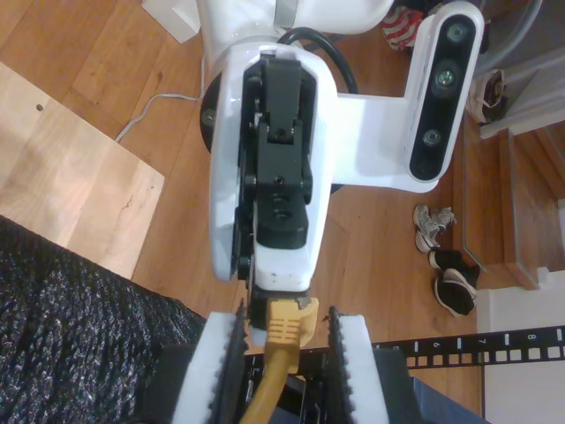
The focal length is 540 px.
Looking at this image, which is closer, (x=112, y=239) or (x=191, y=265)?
(x=112, y=239)

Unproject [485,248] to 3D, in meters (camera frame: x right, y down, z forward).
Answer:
(1.211, 0.238, 3.341)

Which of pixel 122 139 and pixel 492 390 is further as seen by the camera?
pixel 492 390

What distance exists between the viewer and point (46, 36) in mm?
1556

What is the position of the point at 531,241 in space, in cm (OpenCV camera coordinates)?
(160.1, 20.8, 358.5)

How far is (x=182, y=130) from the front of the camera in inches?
73.76

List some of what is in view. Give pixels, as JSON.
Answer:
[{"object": "orange boot", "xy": [287, 322]}]

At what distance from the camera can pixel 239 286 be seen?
75.45 inches

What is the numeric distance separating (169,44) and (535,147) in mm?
2987

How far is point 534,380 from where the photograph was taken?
9.914 ft

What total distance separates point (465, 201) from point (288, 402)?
9.266 feet

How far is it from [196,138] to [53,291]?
1479mm

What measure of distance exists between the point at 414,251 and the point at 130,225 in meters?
2.539

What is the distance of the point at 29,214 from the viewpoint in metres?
0.578

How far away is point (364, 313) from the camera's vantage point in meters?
2.494

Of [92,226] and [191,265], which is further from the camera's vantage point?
[191,265]

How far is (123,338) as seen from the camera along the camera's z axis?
52.3cm

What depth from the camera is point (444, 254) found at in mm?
3158
